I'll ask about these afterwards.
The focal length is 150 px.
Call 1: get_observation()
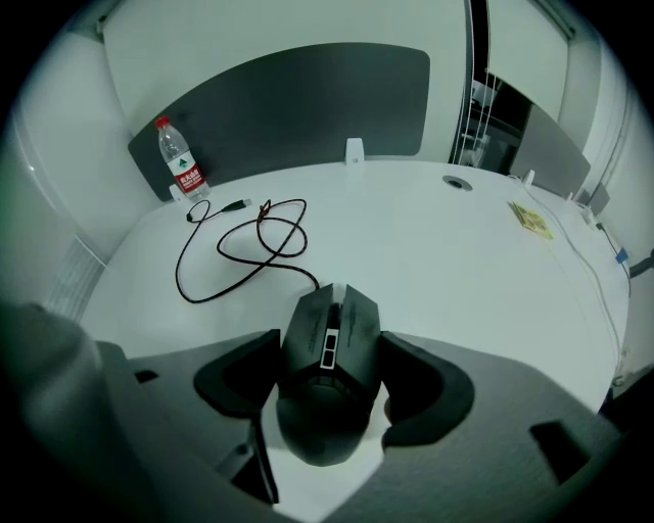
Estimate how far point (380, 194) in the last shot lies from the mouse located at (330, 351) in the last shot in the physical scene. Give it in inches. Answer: Roughly 9.0in.
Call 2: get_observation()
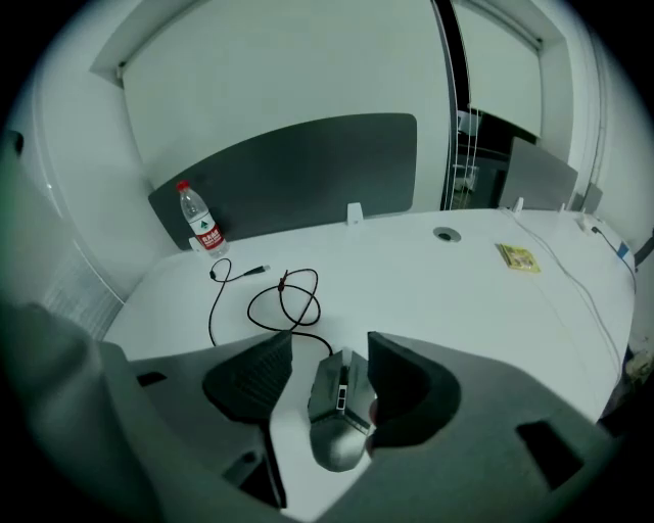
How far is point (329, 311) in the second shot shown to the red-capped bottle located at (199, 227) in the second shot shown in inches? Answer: Around 14.8in, point to point.
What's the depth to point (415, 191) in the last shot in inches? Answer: Roughly 20.2in from the viewpoint.
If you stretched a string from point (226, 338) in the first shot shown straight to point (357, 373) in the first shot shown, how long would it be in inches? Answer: approx 4.5in
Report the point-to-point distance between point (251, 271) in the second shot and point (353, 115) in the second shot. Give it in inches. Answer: My estimate is 14.8in.
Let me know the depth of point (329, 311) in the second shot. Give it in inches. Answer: Depth: 8.6in.
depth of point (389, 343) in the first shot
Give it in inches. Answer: I'd say 3.3in.
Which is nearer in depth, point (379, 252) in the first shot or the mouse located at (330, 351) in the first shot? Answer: the mouse located at (330, 351) in the first shot
